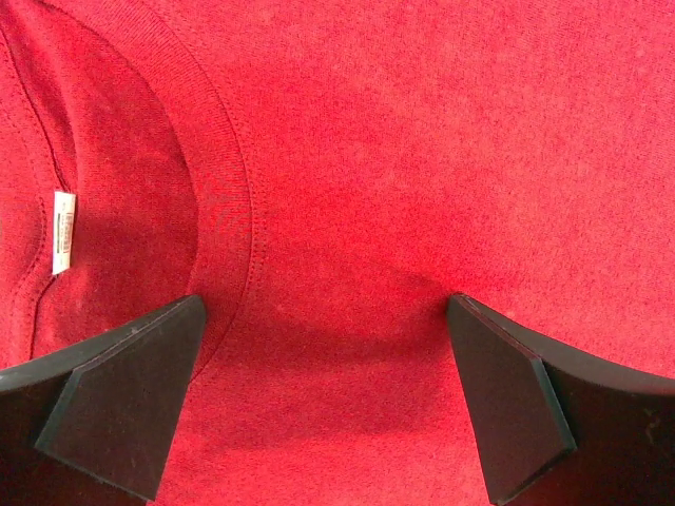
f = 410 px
Distance from camera to the spot at pixel column 625, row 254: does it exceed 200 mm?
(1) Yes (2) No
2
what depth is the spot at pixel column 174, row 348 at
(1) 203 mm (2) 126 mm
2
The spot at pixel column 310, row 153 is how far from the camera?
(1) 139 mm (2) 279 mm (3) 35 mm (4) 70 mm
1
Checking: how far is the spot at pixel column 451, row 166 from my camera right now?
(1) 39 mm (2) 74 mm (3) 140 mm
3
